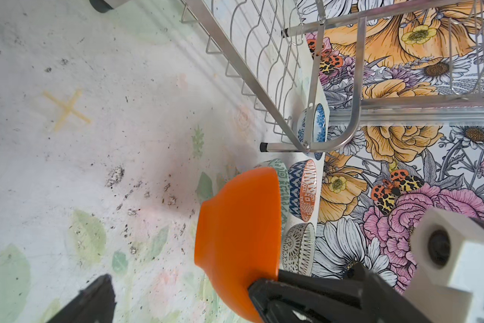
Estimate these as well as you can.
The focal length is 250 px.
[INFO] fingertip-to-dish rack at column 247, row 12 displacement: right: 17 mm / up: 85 mm / forward: 365 mm
[INFO] fingertips to the glossy orange bowl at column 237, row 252 along approach axis: 58 mm
